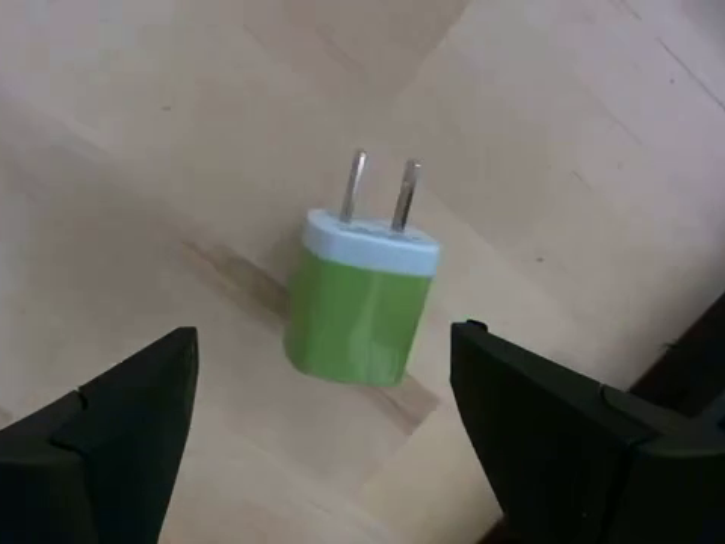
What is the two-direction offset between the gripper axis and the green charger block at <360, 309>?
Right: 0.006 m, up: 0.005 m
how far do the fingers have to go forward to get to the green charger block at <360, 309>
0.012 m
